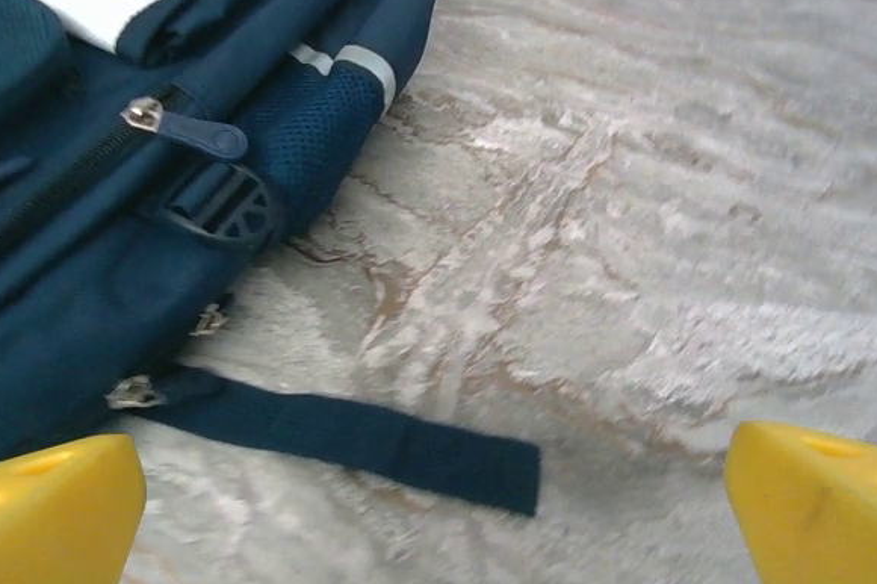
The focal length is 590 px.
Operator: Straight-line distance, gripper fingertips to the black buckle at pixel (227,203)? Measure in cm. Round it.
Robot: 14 cm.
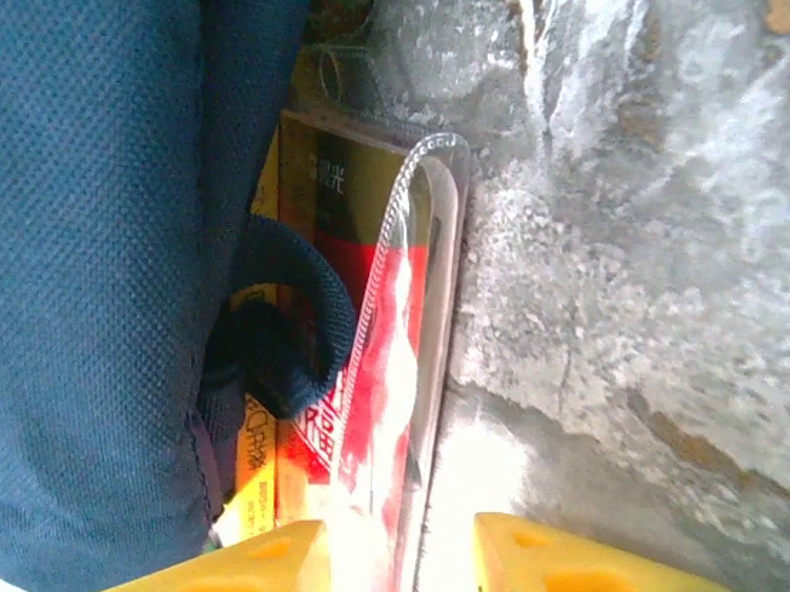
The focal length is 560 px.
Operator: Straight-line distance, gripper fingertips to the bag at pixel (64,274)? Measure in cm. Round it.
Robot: 6 cm.
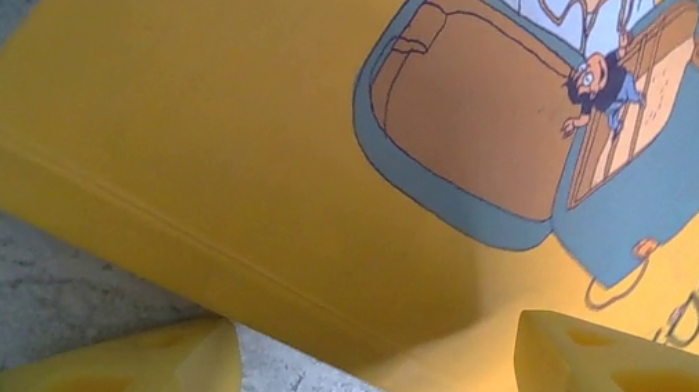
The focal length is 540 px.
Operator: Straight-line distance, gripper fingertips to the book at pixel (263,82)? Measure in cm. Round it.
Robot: 5 cm.
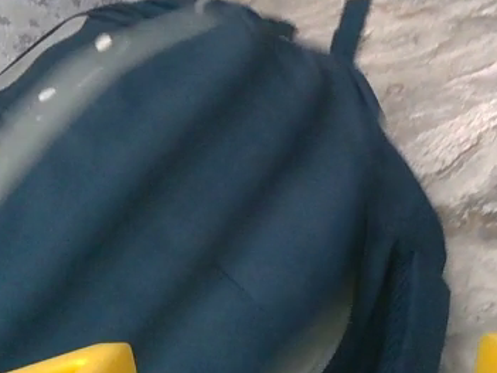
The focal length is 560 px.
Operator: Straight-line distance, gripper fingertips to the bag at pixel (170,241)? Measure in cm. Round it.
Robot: 14 cm.
